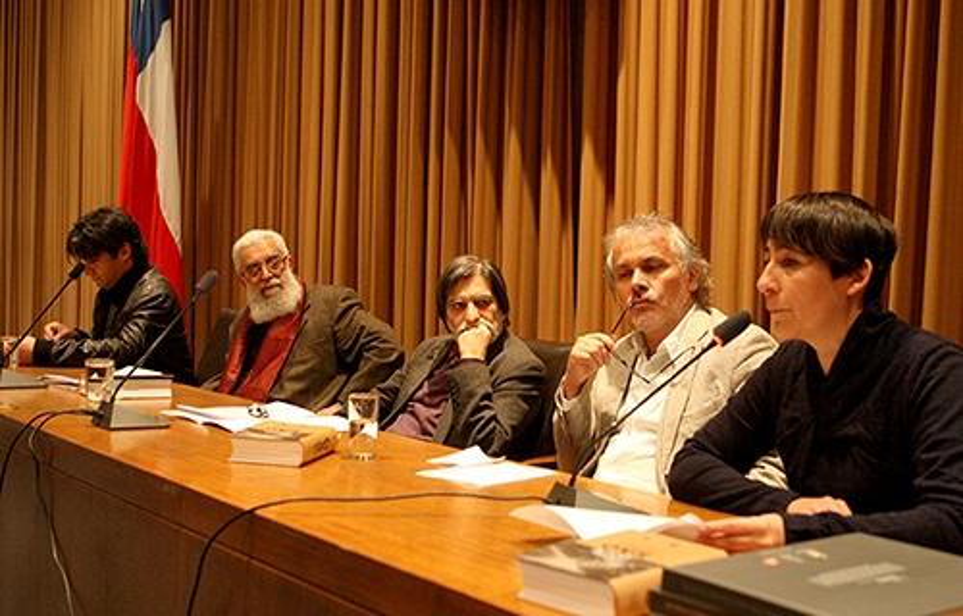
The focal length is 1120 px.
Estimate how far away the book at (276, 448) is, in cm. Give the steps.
Opposite edges: (230, 439), (335, 448)
True span across the line of sight ≈ 19.9 cm
Span in pixels = √((335 - 230)² + (448 - 439)²) = 105 px
Depth = focal length · true span / span in pixels = 1120 · 19.9 / 105 = 212.3 cm
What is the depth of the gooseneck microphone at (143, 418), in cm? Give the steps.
Opposite edges: (216, 272), (99, 426)
True span across the line of sight ≈ 44.2 cm
Span in pixels = √((216 - 99)² + (426 - 272)²) = 193 px
Depth = focal length · true span / span in pixels = 1120 · 44.2 / 193 = 256.5 cm
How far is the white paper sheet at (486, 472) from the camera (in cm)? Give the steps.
Opposite edges: (417, 474), (556, 472)
True span across the line of sight ≈ 25.7 cm
Span in pixels = √((556 - 417)² + (474 - 472)²) = 139 px
Depth = focal length · true span / span in pixels = 1120 · 25.7 / 139 = 207.1 cm
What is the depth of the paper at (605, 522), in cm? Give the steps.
Opposite edges: (513, 510), (694, 522)
True span across the line of sight ≈ 23.8 cm
Span in pixels = √((694 - 513)² + (522 - 510)²) = 181 px
Depth = focal length · true span / span in pixels = 1120 · 23.8 / 181 = 147.3 cm
